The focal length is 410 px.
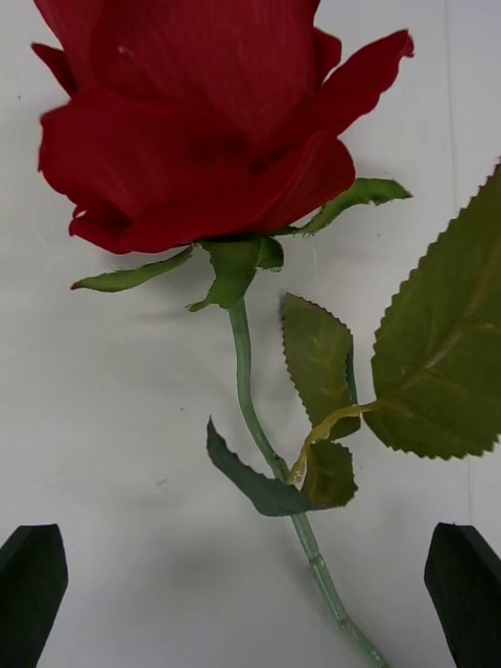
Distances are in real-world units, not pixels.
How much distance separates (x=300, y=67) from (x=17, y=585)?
122 mm

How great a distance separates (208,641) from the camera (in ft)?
0.526

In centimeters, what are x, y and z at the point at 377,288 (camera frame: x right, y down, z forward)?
(4.8, -1.7, 15.1)

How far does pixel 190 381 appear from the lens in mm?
147

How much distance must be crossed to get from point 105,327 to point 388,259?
0.104m

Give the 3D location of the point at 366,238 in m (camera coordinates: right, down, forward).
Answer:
(0.043, -0.035, 0.149)

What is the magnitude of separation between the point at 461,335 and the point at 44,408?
131 mm

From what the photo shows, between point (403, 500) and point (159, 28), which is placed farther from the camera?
point (403, 500)

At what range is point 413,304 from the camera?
87mm

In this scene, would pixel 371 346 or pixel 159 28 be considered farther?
pixel 371 346

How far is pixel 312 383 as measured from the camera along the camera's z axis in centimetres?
14.3

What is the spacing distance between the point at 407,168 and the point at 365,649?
7.62 inches

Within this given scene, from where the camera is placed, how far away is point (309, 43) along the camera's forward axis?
0.282ft

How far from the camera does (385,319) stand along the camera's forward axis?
97 mm

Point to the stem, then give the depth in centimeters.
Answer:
(244,386), 14.9 centimeters

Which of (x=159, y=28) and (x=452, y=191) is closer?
(x=159, y=28)

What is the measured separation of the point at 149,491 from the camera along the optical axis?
0.492 feet

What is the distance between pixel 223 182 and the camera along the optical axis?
8.6 cm
